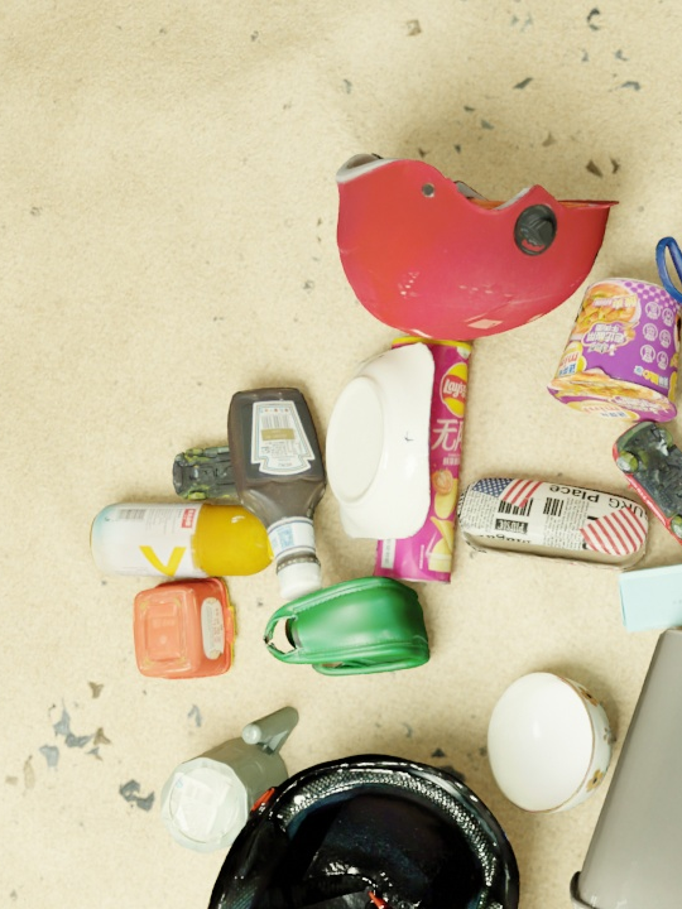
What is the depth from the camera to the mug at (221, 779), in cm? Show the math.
Edges: (288, 706), (174, 841)
Actual size across the view ≈ 15.3 cm
Apparent size = √((288 − 174)² + (841 − 706)²) = 177 px
Focal length ≈ 1160 px
Depth = focal length × actual size / apparent size = 1160 × 15.3 / 177 = 100.3 cm
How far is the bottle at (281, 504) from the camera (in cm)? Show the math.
Edges: (266, 388), (297, 598)
Actual size across the view ≈ 18.5 cm
Apparent size = √((297 − 266)² + (598 − 388)²) = 212 px
Depth = focal length × actual size / apparent size = 1160 × 18.5 / 212 = 101.2 cm
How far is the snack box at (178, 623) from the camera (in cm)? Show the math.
Edges: (133, 628), (234, 628)
Actual size across the view ≈ 9.1 cm
Apparent size = 234 − 133 = 101 px
Depth = focal length × actual size / apparent size = 1160 × 9.1 / 101 = 104.5 cm
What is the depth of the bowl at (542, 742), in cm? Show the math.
Edges: (549, 672), (549, 813)
Actual size across the view ≈ 11.8 cm
Apparent size = 813 − 672 = 141 px
Depth = focal length × actual size / apparent size = 1160 × 11.8 / 141 = 97.1 cm
